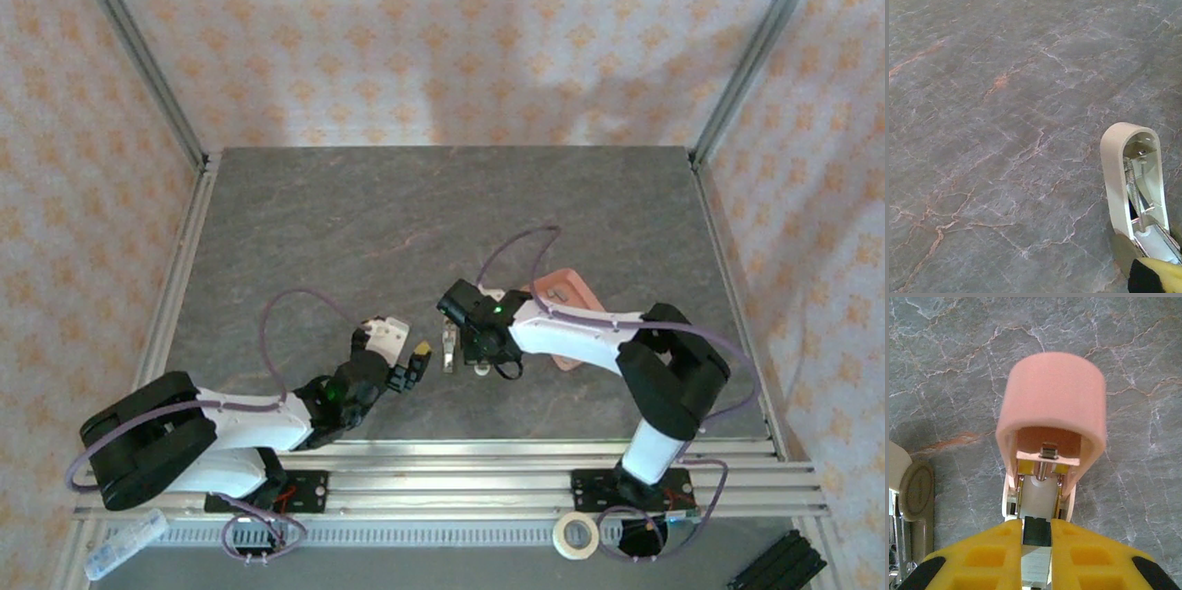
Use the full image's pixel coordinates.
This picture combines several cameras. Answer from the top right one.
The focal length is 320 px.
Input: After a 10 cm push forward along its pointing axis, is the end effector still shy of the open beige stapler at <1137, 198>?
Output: No
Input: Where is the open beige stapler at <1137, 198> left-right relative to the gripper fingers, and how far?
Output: Right by 6.6 cm
